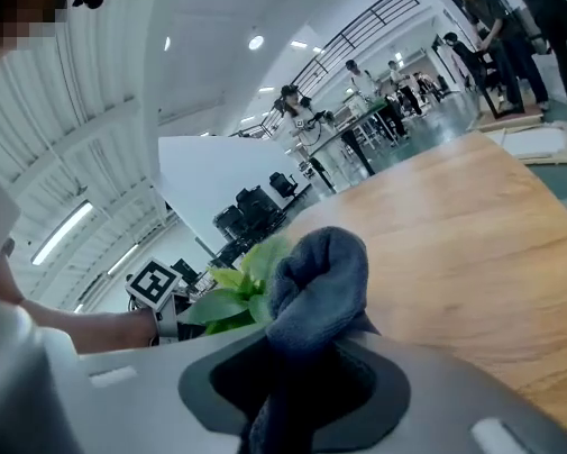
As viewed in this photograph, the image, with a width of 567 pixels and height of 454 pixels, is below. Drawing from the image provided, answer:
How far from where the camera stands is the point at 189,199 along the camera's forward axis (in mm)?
3347

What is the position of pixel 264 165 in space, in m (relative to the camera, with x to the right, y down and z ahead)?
(-0.611, -1.915, 5.228)

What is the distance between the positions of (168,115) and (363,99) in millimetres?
7618

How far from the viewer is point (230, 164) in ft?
14.577

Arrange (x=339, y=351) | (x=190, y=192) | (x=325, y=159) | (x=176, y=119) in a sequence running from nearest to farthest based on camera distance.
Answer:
(x=339, y=351)
(x=325, y=159)
(x=190, y=192)
(x=176, y=119)

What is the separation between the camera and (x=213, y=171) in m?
4.020

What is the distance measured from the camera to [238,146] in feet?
16.098

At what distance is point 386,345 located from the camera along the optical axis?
0.068 m

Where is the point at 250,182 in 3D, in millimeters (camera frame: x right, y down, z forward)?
(-896, -1214, 4613)

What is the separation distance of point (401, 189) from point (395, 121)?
11.235 feet

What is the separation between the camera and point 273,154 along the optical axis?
5.706m

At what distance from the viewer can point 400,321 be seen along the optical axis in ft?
0.575

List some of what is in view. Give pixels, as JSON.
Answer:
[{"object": "cloth", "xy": [316, 282]}]

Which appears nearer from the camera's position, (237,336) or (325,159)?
(237,336)

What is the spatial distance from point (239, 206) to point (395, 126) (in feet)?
11.667

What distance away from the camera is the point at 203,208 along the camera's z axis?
347.8 cm

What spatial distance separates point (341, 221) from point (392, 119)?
3.506 meters

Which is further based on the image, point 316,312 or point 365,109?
point 365,109
